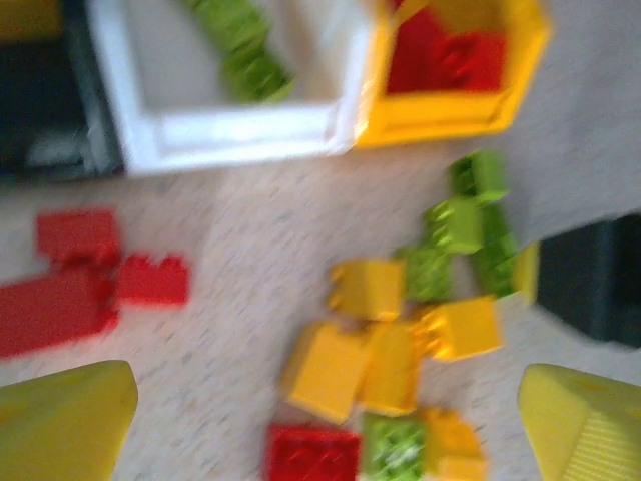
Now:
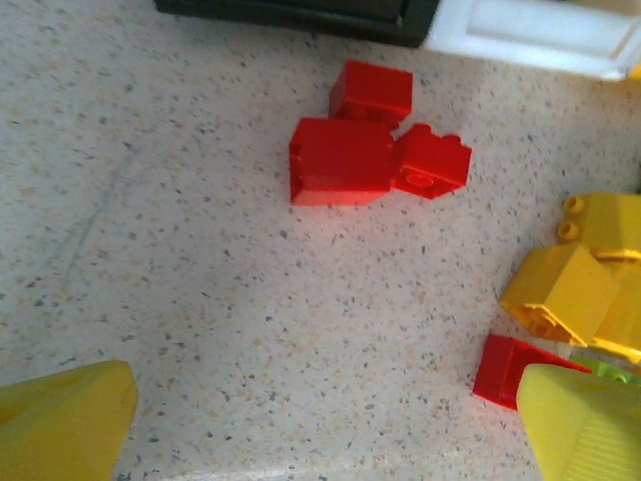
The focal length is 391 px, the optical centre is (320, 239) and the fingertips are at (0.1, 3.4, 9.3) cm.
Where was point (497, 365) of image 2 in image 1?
[269, 456]
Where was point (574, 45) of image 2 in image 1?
[286, 135]
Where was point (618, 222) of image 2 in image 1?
[368, 288]
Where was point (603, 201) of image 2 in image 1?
[356, 268]
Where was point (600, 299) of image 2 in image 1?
[350, 370]
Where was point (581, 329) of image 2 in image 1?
[335, 403]
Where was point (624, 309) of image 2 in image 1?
[380, 369]
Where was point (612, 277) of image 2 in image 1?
[361, 345]
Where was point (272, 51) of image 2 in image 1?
out of view
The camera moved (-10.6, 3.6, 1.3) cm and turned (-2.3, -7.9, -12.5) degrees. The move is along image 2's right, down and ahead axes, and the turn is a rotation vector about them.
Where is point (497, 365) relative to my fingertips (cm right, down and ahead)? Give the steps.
Match in image 1: (269, 456)
Lens distortion: small
With the camera's turn undone = (269, 456) rotated by (2.3, 7.9, 12.5) degrees = (281, 423)
Parallax in x = 281 - 497 = -216 px
Pixels from centre = 281 - 320 = -39 px
Depth = (focal length × move right - pixels from centre × move ahead) / parallax = (391 × (-10.6) - (-39) × 1.3) / (-216) = (-4144.6 - (-50.7)) / (-216) = -4093.9 / (-216) = 19.0 cm
Right of the camera = (x - centre x) × depth / focal length = (497 - 320) × 19.0 / 391 = 8.6 cm
Down from the camera = (y - centre y) × depth / focal length = (365 - 239) × 19.0 / 391 = 6.1 cm
From the fingertips = (right, down, depth) - fingertips = (8.6, 6.1, 19.0) - (0.1, 3.4, 9.3) = (8.5, 2.7, 9.7) cm
Would the fingertips close on that exact spot? no
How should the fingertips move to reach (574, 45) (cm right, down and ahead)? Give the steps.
Match in image 1: (286, 135)
Lens distortion: small
With the camera's turn undone = (286, 135) rotated by (2.3, 7.9, 12.5) degrees = (365, 119)
Parallax in x = 365 - 574 = -209 px
Pixels from centre = 365 - 320 = 45 px
Depth = (focal length × move right - pixels from centre × move ahead) / parallax = (391 × (-10.6) - 45 × 1.3) / (-209) = (-4144.6 - 58.5) / (-209) = -4203.1 / (-209) = 20.1 cm
Right of the camera ≈ 13.2 cm
Down from the camera ≈ -10.1 cm
From the fingertips = (right, down, depth) - fingertips = (13.2, -10.1, 20.1) - (0.1, 3.4, 9.3) = (13.1, -13.5, 10.8) cm
Would the fingertips close on that exact spot? no
